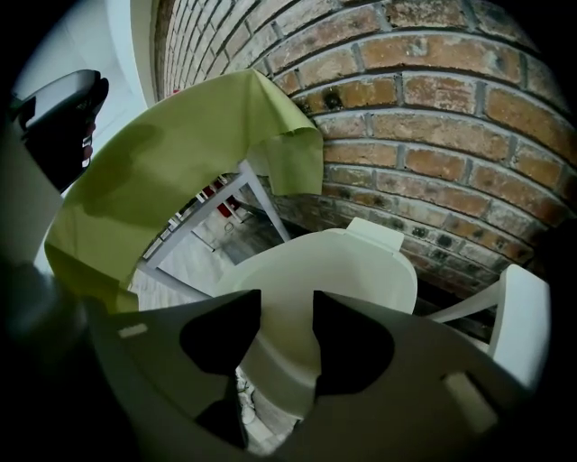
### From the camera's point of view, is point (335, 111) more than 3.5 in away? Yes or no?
Yes.

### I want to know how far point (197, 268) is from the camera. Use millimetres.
961 mm.

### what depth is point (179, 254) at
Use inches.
48.0 in.

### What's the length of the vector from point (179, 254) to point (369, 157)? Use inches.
67.6 in.

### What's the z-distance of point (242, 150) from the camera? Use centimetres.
26.7 cm.

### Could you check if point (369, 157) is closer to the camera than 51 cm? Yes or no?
Yes.

